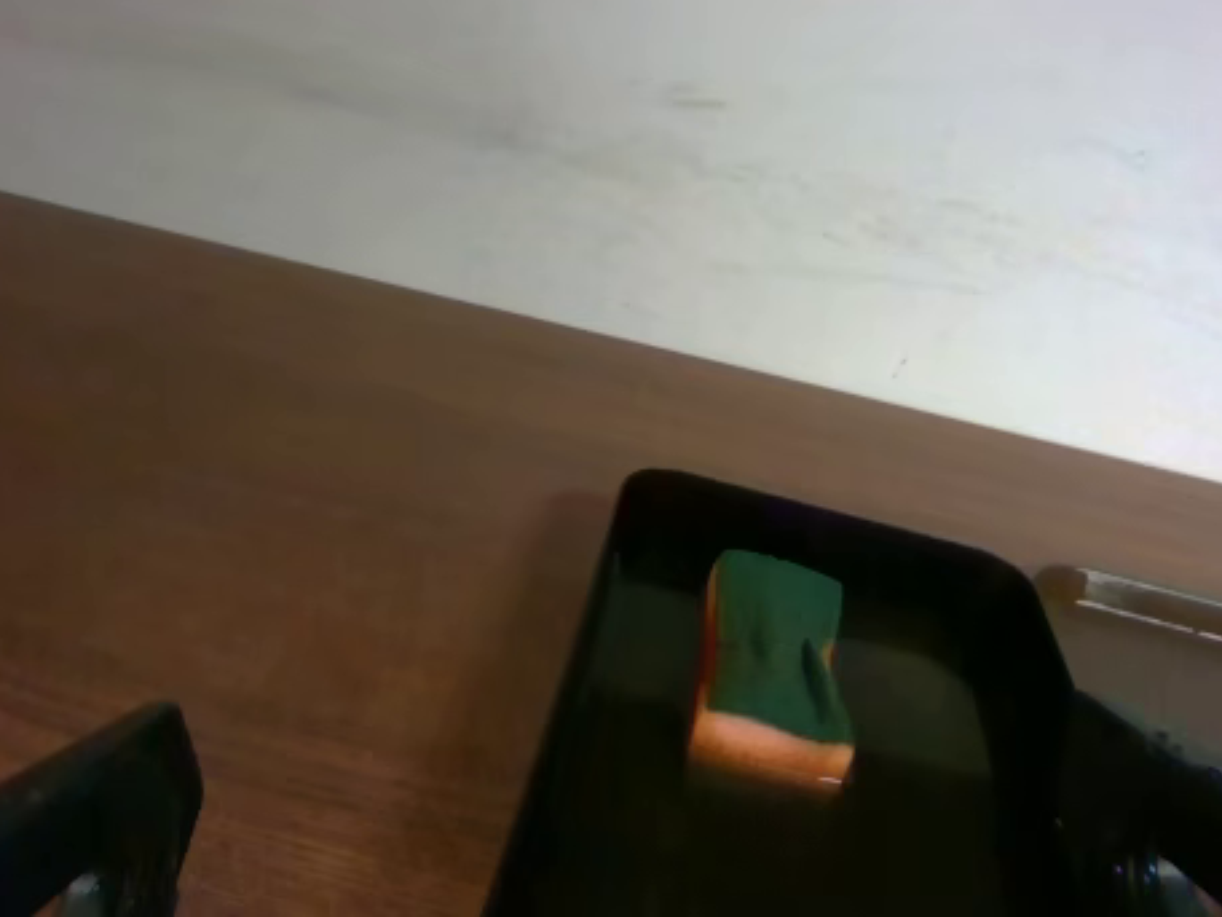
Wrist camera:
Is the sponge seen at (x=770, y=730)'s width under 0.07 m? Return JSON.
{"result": true}
